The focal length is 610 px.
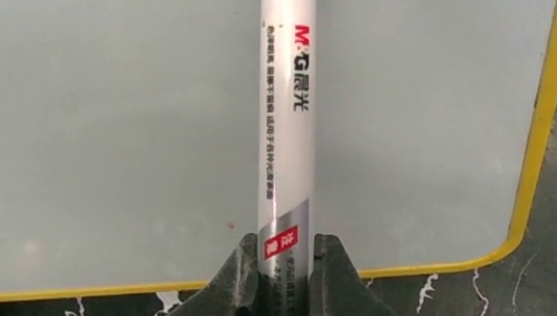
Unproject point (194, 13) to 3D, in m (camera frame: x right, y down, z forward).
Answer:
(-0.020, -0.035, 0.150)

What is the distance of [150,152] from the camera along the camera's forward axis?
19.4cm

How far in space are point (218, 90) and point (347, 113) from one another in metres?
0.037

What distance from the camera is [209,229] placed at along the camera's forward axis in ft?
0.758

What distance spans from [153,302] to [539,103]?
0.677 feet

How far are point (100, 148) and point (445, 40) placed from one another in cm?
10.9

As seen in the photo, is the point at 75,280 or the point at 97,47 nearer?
the point at 97,47

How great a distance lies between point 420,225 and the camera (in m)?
0.223

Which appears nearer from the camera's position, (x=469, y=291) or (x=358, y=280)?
(x=358, y=280)

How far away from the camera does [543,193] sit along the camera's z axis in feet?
0.879

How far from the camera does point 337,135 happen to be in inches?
7.25

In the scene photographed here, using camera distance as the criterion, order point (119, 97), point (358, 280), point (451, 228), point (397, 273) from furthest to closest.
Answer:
point (397, 273)
point (451, 228)
point (119, 97)
point (358, 280)

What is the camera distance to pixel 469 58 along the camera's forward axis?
156 millimetres

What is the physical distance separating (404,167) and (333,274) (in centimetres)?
9.4

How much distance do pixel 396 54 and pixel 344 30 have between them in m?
0.016

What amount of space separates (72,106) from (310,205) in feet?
0.319

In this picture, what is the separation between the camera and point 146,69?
0.542ft

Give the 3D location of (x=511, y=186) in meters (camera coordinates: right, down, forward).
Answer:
(0.079, 0.010, 0.201)

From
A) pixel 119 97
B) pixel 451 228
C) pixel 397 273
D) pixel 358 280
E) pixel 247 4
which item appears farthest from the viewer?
pixel 397 273

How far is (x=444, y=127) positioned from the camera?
0.179 m

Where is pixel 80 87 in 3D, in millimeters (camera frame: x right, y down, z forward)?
(-54, -19, 172)

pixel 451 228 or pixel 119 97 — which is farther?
pixel 451 228

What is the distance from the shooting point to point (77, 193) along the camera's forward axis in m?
0.215
